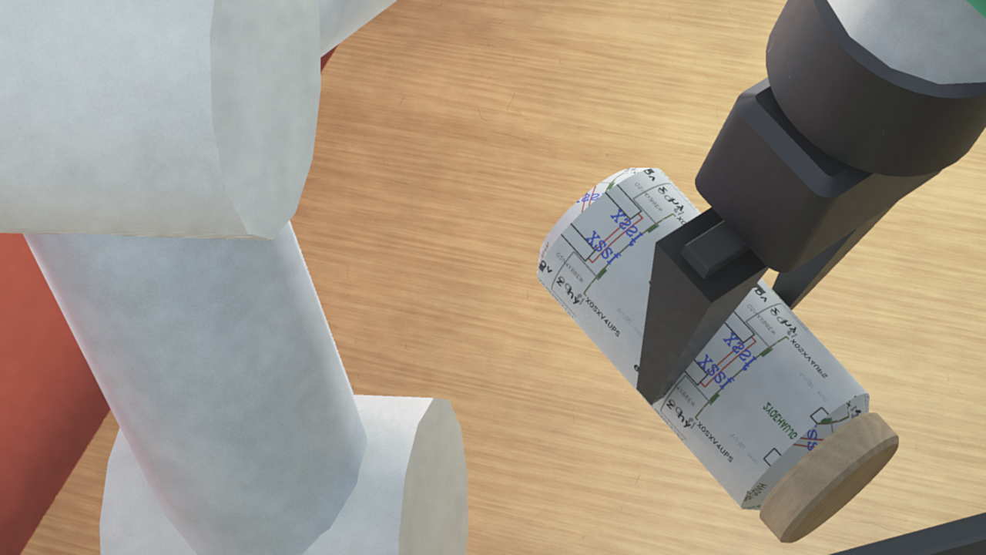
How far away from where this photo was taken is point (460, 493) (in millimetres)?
1030

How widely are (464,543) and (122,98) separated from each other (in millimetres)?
355

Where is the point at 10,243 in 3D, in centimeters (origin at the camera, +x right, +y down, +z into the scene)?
(-23.0, -1.6, 123.3)

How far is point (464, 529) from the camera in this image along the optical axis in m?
1.04

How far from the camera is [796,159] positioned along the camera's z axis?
2.562 feet

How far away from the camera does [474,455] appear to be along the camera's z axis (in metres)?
1.24

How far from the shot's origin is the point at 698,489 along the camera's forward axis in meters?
1.20

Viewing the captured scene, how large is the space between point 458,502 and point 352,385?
26.2 centimetres

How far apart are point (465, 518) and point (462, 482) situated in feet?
0.05

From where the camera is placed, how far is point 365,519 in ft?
3.10

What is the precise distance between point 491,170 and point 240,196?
62.1 cm

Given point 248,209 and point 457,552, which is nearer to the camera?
point 248,209

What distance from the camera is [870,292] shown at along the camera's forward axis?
127.3 centimetres

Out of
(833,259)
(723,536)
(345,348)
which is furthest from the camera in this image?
(345,348)

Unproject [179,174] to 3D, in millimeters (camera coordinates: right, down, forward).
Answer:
(-90, -30, 744)

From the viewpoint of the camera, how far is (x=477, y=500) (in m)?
1.22

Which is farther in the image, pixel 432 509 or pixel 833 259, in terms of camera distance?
pixel 432 509
